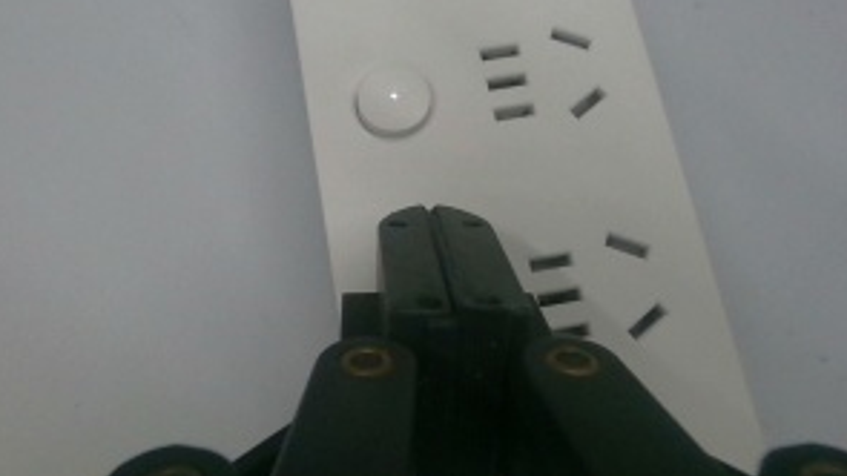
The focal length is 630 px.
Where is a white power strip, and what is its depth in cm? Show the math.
Location: (486, 101)
Edge pixels: (328, 228), (666, 127)
Span in the image = sqrt((666 - 328)^2 + (228 - 127)^2) = 353 px
True span ≈ 6.5 cm
Distance = focal length * true span / span in the image = 630 * 6.5 / 353 = 11.6 cm
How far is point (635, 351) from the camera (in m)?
0.10
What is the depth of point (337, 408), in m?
0.06
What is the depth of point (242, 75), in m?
0.15
